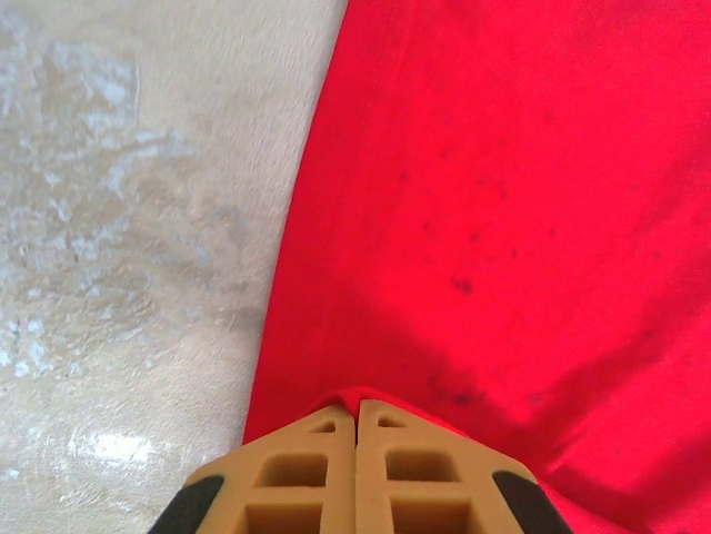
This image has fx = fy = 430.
The camera is separated from point (517, 375) by 14.7 centimetres.
The z-distance from the camera to point (409, 52) is 12.9 centimetres.
Seen from the camera, point (614, 70) lies at a depth of 14.3 centimetres.
A straight line from point (246, 329) to point (614, 70) would be 14.7 centimetres long.
Point (246, 329) is at a depth of 12.8 centimetres.
